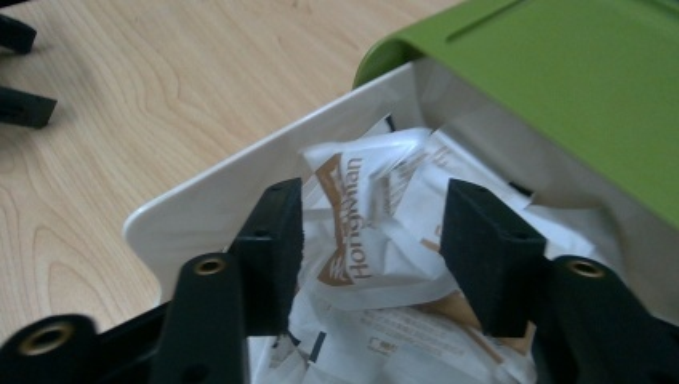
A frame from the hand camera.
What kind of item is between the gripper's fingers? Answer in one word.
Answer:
Packet
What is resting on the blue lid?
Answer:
The lid is green, and nothing is resting on it.
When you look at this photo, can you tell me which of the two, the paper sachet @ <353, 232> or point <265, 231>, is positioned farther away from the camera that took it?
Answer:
the paper sachet @ <353, 232>
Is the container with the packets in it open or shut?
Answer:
The container is open, with the packets inside showing.
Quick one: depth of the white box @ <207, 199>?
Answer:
0.108 m
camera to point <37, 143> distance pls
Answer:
0.238 m
